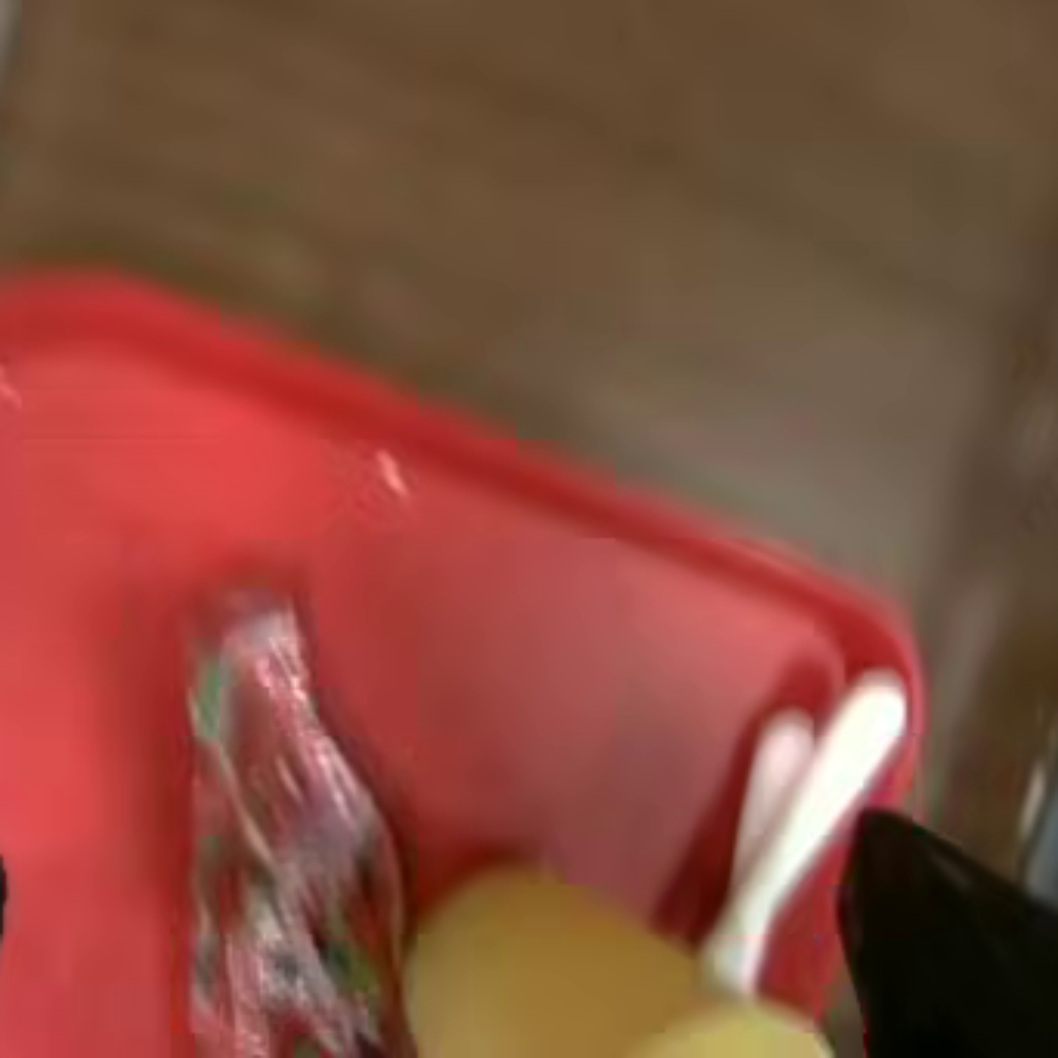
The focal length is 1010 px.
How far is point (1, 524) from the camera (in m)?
0.21
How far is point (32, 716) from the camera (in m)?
0.21
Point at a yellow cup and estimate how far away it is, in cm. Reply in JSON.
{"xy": [573, 966], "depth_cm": 21.5}
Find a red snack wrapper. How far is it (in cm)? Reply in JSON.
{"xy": [279, 812], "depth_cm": 23.8}
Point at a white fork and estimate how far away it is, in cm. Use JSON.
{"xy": [805, 812], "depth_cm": 28.2}
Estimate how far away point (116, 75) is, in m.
0.20
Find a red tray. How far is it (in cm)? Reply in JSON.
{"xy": [51, 567], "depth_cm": 21.1}
